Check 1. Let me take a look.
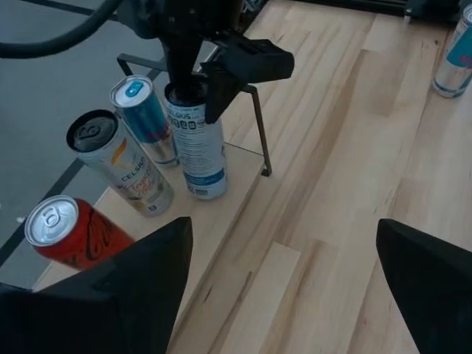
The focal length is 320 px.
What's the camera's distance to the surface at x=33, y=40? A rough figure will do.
2.39 m.
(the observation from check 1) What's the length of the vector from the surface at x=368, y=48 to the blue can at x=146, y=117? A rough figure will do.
0.46 m.
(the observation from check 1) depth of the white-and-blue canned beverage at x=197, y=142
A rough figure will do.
0.36 m.
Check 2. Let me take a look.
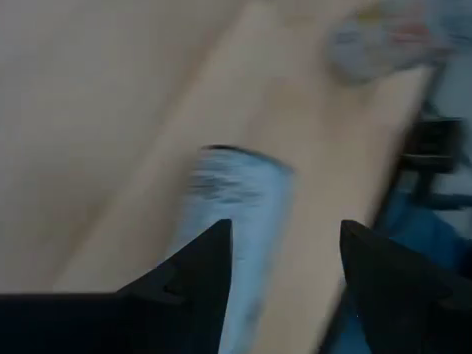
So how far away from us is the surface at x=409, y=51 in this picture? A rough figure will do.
0.21 m.
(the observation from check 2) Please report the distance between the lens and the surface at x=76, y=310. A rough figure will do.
0.04 m.
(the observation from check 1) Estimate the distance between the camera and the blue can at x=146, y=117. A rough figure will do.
0.40 m.
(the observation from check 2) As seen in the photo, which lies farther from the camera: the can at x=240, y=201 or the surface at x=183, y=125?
The surface at x=183, y=125.
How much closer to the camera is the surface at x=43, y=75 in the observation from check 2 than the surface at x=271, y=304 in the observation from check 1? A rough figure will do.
0.23 m.
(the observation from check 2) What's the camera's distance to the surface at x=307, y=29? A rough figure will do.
0.26 m.
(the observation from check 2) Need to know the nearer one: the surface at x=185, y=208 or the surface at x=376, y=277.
The surface at x=376, y=277.
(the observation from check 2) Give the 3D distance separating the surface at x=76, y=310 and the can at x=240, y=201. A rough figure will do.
0.13 m.
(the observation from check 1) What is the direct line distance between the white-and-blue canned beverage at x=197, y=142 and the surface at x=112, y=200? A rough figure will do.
0.20 m.
